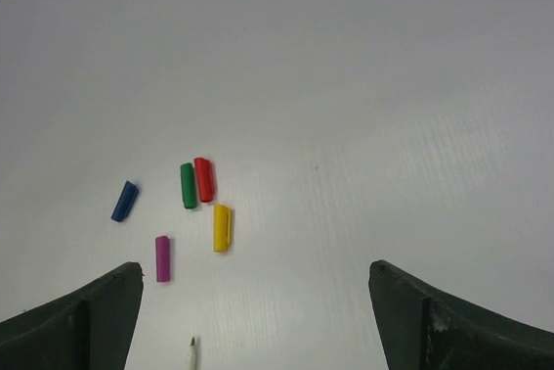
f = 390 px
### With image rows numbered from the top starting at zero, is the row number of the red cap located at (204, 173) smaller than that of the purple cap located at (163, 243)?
yes

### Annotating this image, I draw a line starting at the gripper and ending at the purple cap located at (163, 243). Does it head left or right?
left

